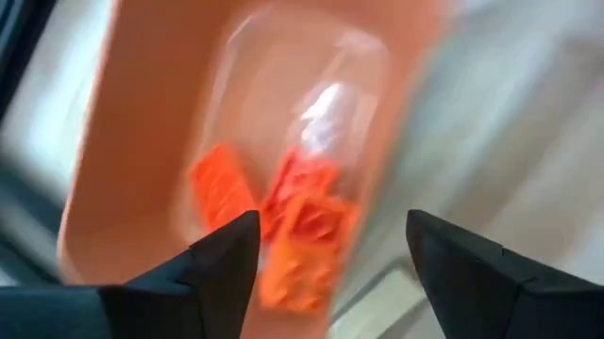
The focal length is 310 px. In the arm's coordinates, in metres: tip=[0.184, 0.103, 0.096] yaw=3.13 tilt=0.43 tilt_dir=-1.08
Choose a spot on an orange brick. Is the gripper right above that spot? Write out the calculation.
Orange brick: at (221, 188)
Where the gripper would land: (345, 210)
Gap right in the image ≈ -0.074 m
Gap up in the image ≈ 0.010 m
Image right, in the arm's axes = (cos(yaw), sin(yaw)) = (cos(3.13), sin(3.13)) = (-1.000, 0.012)
Image up, in the arm's axes = (-sin(yaw), cos(yaw)) = (-0.012, -1.000)
Move = gap right × image right + gap up × image up = -0.074 × (-1.000, 0.012) + 0.010 × (-0.012, -1.000) = (0.074, -0.011) m
Target = tip + move = (0.184, 0.103) + (0.074, -0.011) = (0.258, 0.092) m
Distance to move = √(0.074² + (-0.011)²) = 0.075 m
Lined up (within 0.02 m)? 0.075 ≥ 0.02, so no
